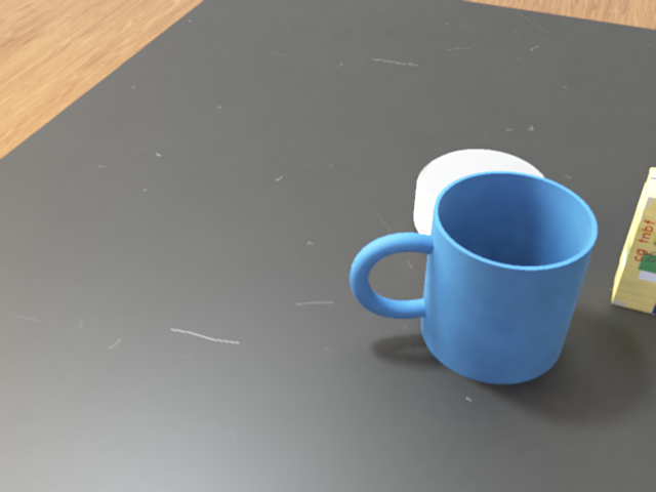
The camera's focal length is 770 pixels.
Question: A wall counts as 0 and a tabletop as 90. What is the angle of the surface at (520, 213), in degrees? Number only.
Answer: 0

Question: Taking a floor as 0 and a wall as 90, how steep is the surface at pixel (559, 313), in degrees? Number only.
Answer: 89

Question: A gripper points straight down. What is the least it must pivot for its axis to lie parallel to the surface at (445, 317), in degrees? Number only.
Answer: 1

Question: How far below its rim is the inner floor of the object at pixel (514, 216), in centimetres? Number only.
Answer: 7.7

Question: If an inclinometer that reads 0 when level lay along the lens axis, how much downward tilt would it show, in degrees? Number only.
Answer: 40

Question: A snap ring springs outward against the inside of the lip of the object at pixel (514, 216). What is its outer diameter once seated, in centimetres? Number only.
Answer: 7.6

